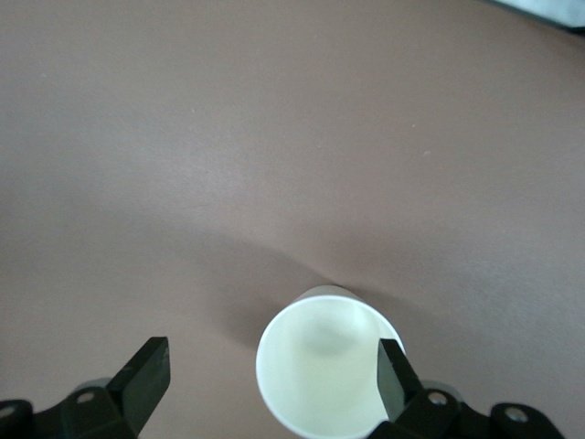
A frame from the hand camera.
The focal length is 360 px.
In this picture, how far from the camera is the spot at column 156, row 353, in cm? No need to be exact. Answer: 14
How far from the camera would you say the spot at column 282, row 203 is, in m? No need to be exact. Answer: 0.27
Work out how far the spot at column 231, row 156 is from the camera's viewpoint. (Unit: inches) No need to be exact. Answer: 11
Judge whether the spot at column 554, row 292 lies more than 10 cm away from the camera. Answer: yes
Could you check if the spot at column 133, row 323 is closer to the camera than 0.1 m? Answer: no
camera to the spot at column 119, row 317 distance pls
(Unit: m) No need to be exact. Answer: 0.27
